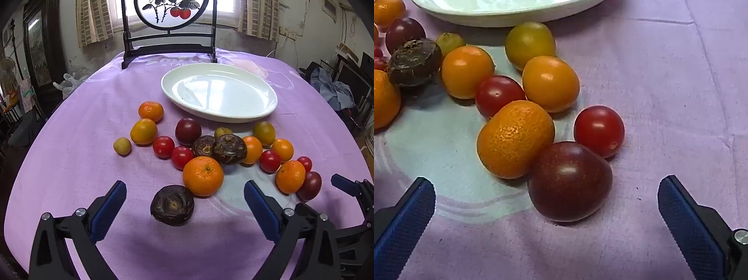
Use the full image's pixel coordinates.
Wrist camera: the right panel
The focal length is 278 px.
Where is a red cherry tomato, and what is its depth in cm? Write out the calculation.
Pixel: (599, 124)
Edge pixels: (577, 116), (623, 142)
Size in the image = sqrt((623 - 577)^2 + (142 - 116)^2) = 53 px
True size: about 2.9 cm
Distance = focal length * true size / size in the image = 278 * 2.9 / 53 = 15.2 cm
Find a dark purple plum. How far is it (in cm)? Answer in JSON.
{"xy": [570, 182], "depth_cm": 11.7}
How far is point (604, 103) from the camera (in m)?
0.19
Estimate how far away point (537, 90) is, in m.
0.17
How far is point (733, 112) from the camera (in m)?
0.17
